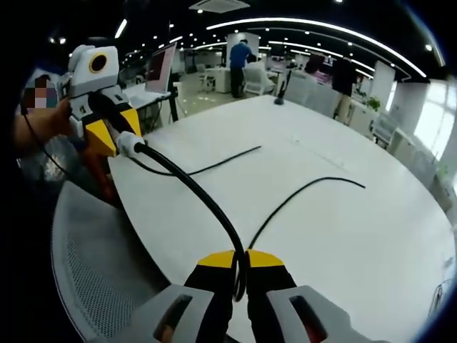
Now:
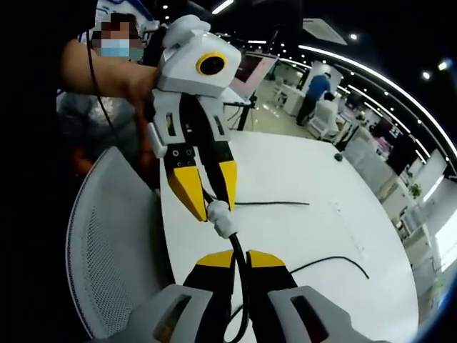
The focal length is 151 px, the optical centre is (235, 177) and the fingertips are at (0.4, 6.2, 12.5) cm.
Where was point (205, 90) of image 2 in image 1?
[102, 82]
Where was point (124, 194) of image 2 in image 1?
[90, 214]
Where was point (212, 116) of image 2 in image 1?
[113, 96]
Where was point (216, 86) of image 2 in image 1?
[109, 76]
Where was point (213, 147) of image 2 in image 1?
[115, 108]
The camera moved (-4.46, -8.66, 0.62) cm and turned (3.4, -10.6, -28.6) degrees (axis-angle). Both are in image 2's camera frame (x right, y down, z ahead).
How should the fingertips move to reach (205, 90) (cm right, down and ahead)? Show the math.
In image 1: (102, 82)
Lens distortion: too large to triangulate
Estimated depth ~ 14.1 cm
Right of the camera ~ -3.2 cm
Down from the camera ~ -9.3 cm
Offset = (right, down, depth) - fingertips = (-3.2, -9.3, 14.1) - (0.4, 6.2, 12.5) = (-3.6, -15.5, 1.6) cm
Between the fingers? no
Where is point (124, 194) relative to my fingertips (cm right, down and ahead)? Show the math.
In image 1: (90, 214)
Lens distortion: too large to triangulate
Estimated depth ~ 24.0 cm
Right of the camera ~ -22.0 cm
Down from the camera ~ 3.5 cm
Offset = (right, down, depth) - fingertips = (-22.0, 3.5, 24.0) - (0.4, 6.2, 12.5) = (-22.4, -2.7, 11.5) cm
Between the fingers? no
